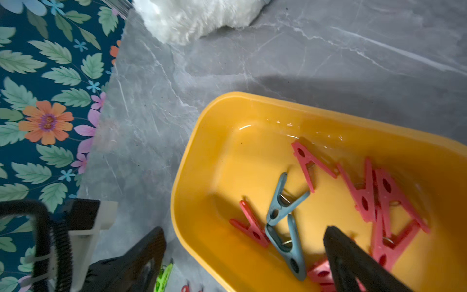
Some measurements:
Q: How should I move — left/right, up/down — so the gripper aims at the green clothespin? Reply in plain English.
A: The sideways and vertical offset from the gripper's axis to the green clothespin is 11.7 cm left and 19.0 cm down.
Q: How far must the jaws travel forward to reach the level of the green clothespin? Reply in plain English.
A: The remaining forward travel before the fingers are even with the green clothespin is 7.6 cm.
